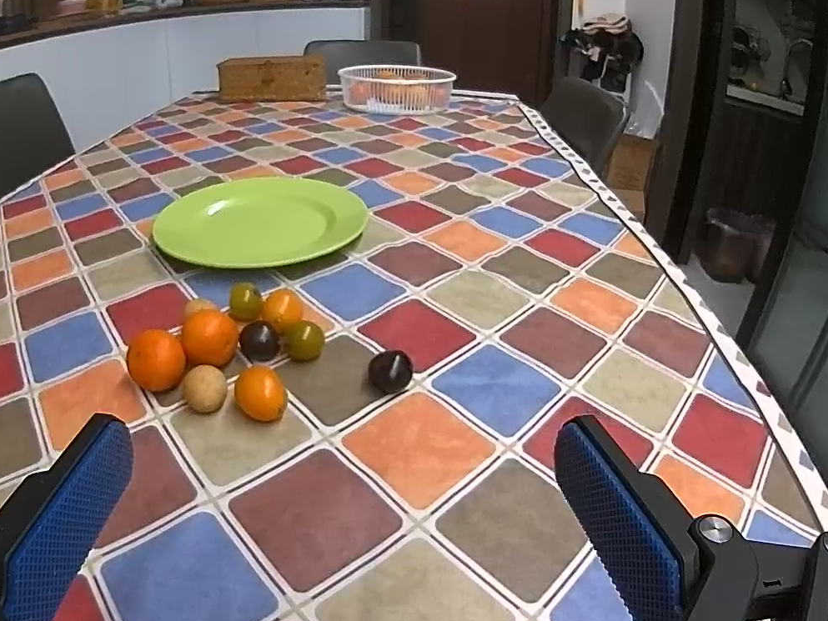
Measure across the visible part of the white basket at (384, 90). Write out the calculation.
Actual size ≈ 23.1 cm
Edges: (342, 89), (451, 89)
Size in pixels = 451 − 342 = 109 px
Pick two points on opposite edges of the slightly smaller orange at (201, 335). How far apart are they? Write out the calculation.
Actual size ≈ 3.7 cm
Edges: (181, 334), (237, 339)
Size in pixels = √((237 − 181)² + (339 − 334)²) = 56 px
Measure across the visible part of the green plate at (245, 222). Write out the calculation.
Actual size ≈ 21.9 cm
Edges: (152, 230), (367, 214)
Size in pixels = √((367 − 152)² + (230 − 214)²) = 216 px
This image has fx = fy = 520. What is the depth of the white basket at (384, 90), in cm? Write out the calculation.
Depth = focal length × actual size / size in pixels = 520 × 23.1 / 109 = 110.2 cm
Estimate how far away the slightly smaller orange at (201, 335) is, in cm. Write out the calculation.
Depth = focal length × actual size / size in pixels = 520 × 3.7 / 56 = 34.4 cm
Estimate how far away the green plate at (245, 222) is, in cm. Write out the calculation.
Depth = focal length × actual size / size in pixels = 520 × 21.9 / 216 = 52.7 cm
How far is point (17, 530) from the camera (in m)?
0.062
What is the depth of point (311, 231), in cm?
52.0
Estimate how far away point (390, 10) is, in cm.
236.6
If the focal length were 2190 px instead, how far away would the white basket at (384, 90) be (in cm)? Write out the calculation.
Depth = focal length × actual size / size in pixels = 2190 × 23.1 / 109 = 464.1 cm
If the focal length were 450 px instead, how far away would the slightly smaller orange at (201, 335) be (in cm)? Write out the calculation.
Depth = focal length × actual size / size in pixels = 450 × 3.7 / 56 = 29.7 cm
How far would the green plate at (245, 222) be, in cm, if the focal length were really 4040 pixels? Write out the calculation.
Depth = focal length × actual size / size in pixels = 4040 × 21.9 / 216 = 409.6 cm
